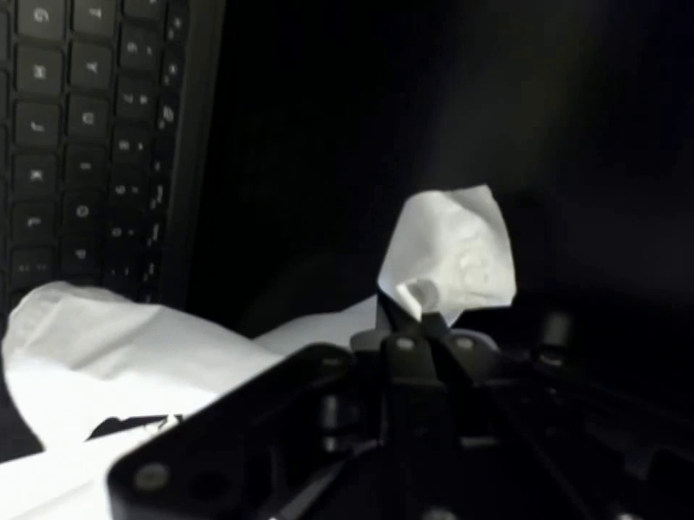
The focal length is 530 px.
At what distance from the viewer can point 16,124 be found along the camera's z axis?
0.186m

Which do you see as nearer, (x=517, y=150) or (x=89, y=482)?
(x=517, y=150)

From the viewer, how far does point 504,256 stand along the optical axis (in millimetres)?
163

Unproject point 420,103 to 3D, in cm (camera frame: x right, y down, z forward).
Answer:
(2.8, -6.0, 20.6)

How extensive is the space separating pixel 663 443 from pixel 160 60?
0.209 m

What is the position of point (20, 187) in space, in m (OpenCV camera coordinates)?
(-0.124, -0.028, 0.194)

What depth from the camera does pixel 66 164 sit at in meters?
0.201

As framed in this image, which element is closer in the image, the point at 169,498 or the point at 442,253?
the point at 169,498

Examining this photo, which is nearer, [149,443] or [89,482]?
[149,443]

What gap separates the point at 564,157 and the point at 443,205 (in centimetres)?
5.0

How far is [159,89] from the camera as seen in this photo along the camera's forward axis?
217 millimetres

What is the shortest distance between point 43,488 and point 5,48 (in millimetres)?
218

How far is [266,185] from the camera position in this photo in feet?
0.810

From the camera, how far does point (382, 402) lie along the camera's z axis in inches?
4.66

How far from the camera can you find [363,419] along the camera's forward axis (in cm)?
12.5

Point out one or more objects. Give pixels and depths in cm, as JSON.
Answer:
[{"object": "white tissue", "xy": [453, 245], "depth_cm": 15.9}]

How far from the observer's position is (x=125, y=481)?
0.263 feet
